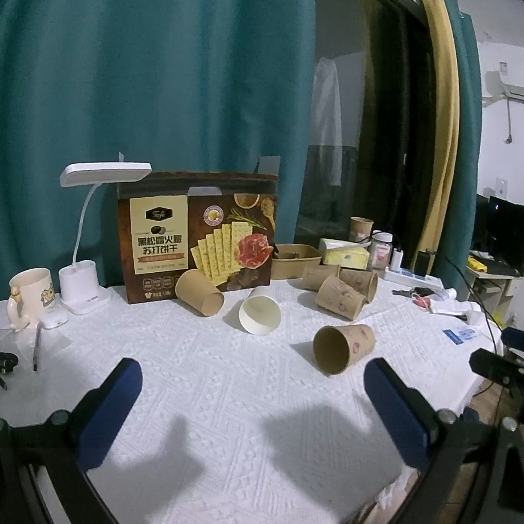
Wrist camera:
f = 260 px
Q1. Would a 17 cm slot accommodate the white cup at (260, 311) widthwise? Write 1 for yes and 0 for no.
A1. 1

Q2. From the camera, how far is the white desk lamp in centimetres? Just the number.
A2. 46.2

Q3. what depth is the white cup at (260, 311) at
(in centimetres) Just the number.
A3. 44.3

